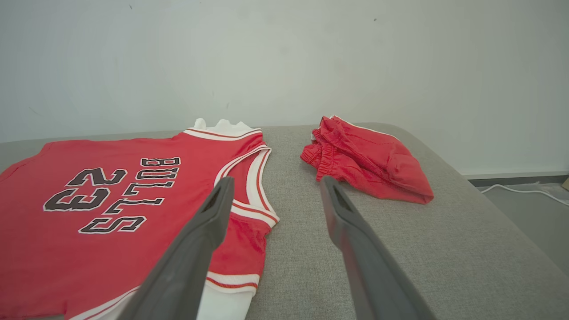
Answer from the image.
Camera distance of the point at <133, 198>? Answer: The camera sees the point at <133, 198> at a depth of 274 millimetres.
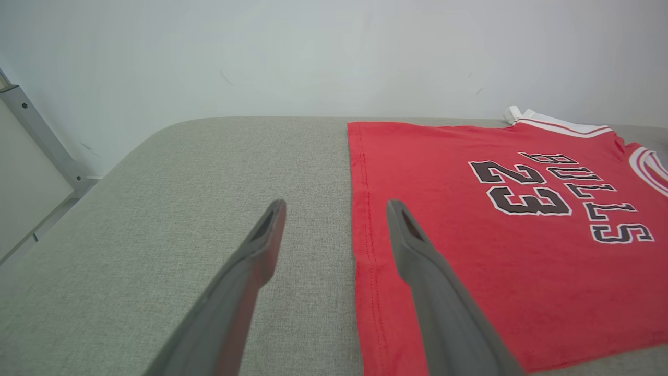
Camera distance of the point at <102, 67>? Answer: The camera sees the point at <102, 67> at a depth of 519 millimetres.
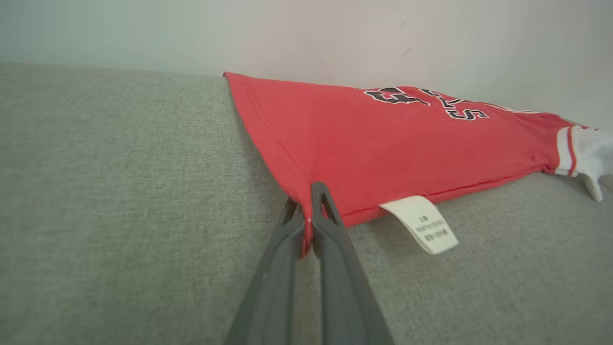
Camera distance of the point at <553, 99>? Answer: The camera sees the point at <553, 99> at a depth of 534 millimetres.
